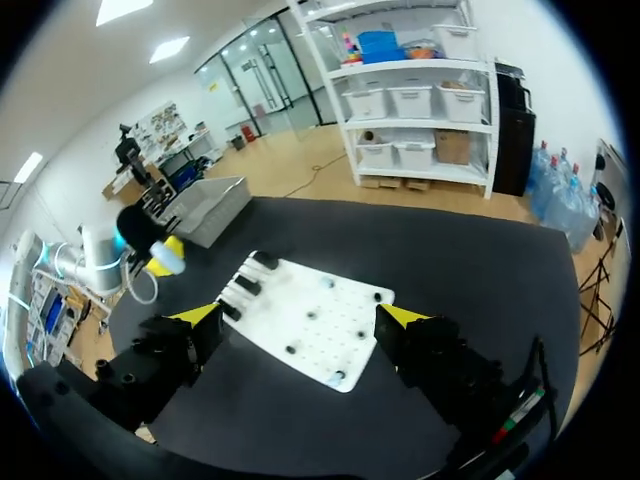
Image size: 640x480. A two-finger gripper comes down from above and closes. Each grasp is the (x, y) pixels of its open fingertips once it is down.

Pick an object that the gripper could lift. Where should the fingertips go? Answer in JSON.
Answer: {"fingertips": [[243, 296], [255, 279]]}

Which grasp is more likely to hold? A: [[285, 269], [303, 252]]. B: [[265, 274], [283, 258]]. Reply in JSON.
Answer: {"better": "B", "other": "misses"}

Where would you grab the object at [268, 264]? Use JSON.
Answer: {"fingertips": [[254, 273], [271, 250]]}

